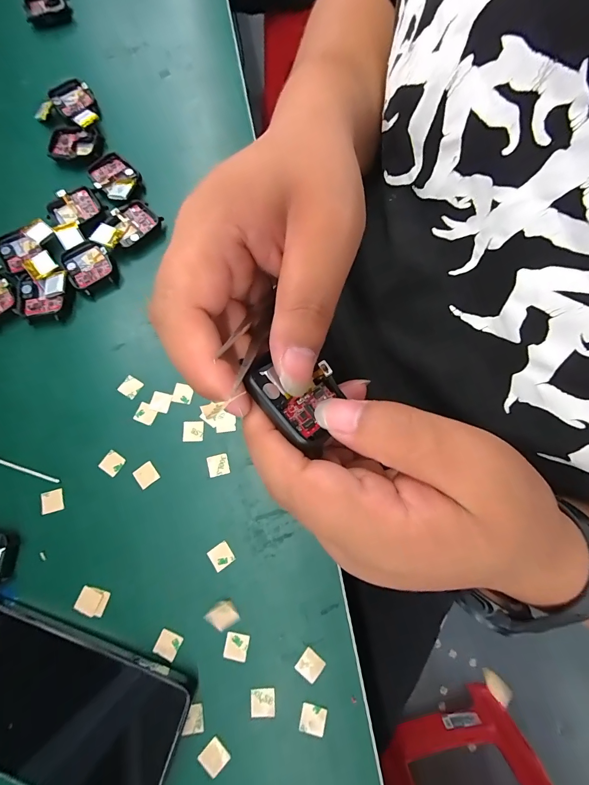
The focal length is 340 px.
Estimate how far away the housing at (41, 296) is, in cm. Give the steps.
Endpoints: (17, 296), (73, 296)
Real size ≈ 4.6 cm
Size in the image = 73 − 17 = 56 px
Depth = focal length × real size ÷ size in the image = 340 × 4.6 ÷ 56 = 27.9 cm
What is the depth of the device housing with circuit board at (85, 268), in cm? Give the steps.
Endpoints: (66, 251), (90, 295)
Real size ≈ 4.3 cm
Size in the image = √((90 − 66)² + (295 − 251)²) = 50 px
Depth = focal length × real size ÷ size in the image = 340 × 4.3 ÷ 50 = 29.2 cm
